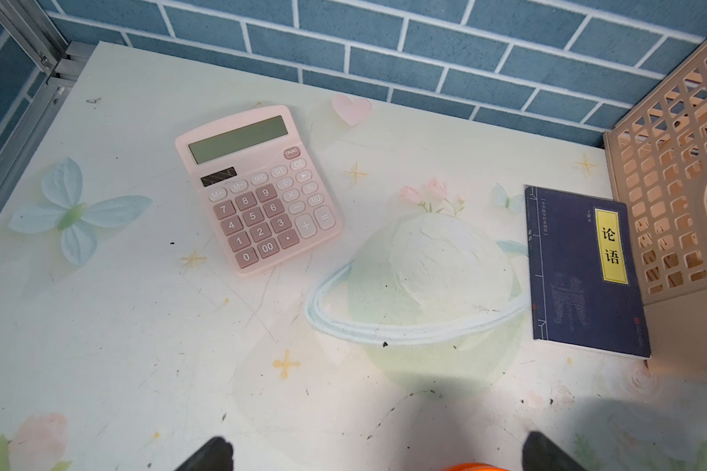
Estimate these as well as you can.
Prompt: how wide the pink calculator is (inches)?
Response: ~4.6 inches

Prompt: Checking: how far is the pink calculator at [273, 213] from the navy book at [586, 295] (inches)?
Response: ~14.0 inches

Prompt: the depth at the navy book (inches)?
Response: ~13.5 inches

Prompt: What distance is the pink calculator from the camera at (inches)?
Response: ~11.8 inches

